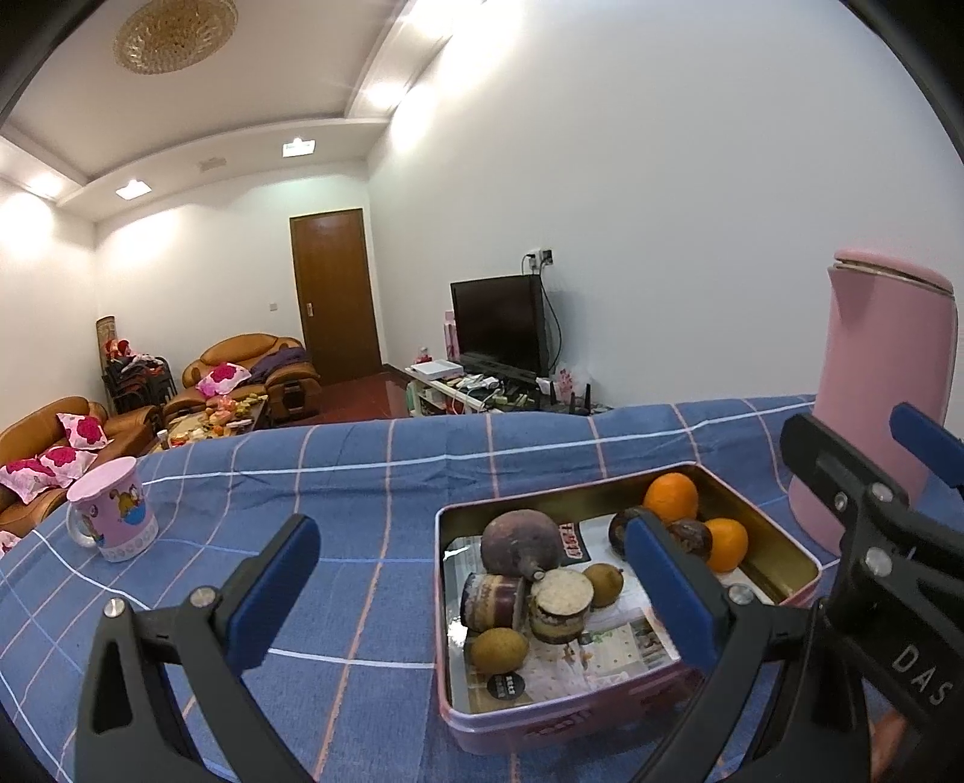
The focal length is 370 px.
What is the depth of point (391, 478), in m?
0.304
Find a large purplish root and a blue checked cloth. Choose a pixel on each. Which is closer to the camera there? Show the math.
Large purplish root: at (520, 542), depth ≈ 20.2 cm
Blue checked cloth: at (375, 482), depth ≈ 30.4 cm
Depths: 20.2 < 30.4
Answer: large purplish root
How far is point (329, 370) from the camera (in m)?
4.167
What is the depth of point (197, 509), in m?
0.310
